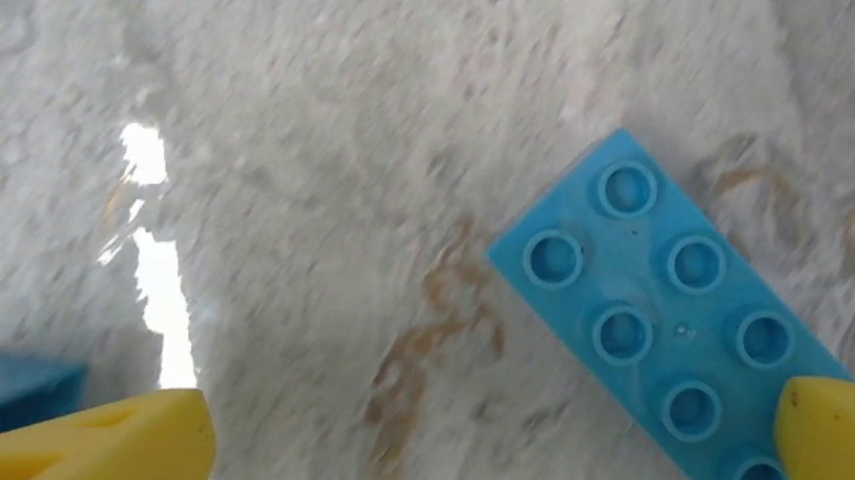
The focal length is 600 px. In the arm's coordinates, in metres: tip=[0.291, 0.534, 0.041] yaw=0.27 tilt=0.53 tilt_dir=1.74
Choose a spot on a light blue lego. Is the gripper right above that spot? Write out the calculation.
Light blue lego: pixel (615, 258)
Going straight down, the gripper lands at: (487, 376)
Offset right in the image: about 0.021 m
Offset up in the image: about 0.023 m
Image right, in the arm's axes = (cos(yaw), sin(yaw)) = (cos(0.27), sin(0.27)) = (0.964, 0.267)
Image up, in the arm's axes = (-sin(yaw), cos(yaw)) = (-0.267, 0.964)
Move = offset right * image right + offset up * image up = 0.021 * (0.964, 0.267) + 0.023 * (-0.267, 0.964) = (0.014, 0.028) m
New position = tip + move = (0.291, 0.534) + (0.014, 0.028) = (0.305, 0.562) m
Length of the move = sqrt(0.014^2 + 0.028^2) = 0.031 m
Lined up (within 0.02 m)? 0.031 >= 0.02, so no
